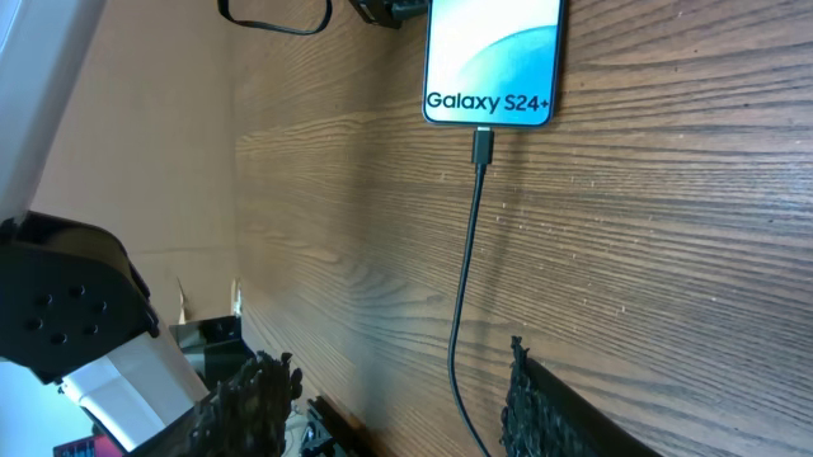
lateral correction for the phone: right
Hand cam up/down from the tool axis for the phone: up
